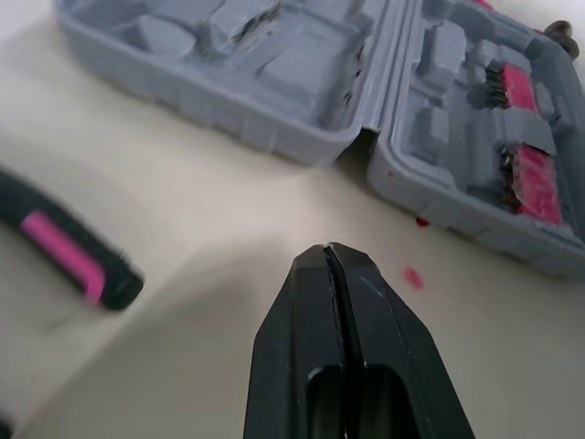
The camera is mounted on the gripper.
Which is at less depth: the point at (341, 246) or the point at (315, 185)? Use a full sentence. Answer: The nearer to the camera, of the point at (341, 246) and the point at (315, 185), is the point at (341, 246).
What's the distance from my viewpoint to the point at (416, 240)? Use a full sentence. Answer: The image puts the point at (416, 240) at a depth of 13.9 cm.
For this image, determine the depth of the point at (29, 419). Use a full sentence. Answer: The range from the camera to the point at (29, 419) is 8.0 cm.
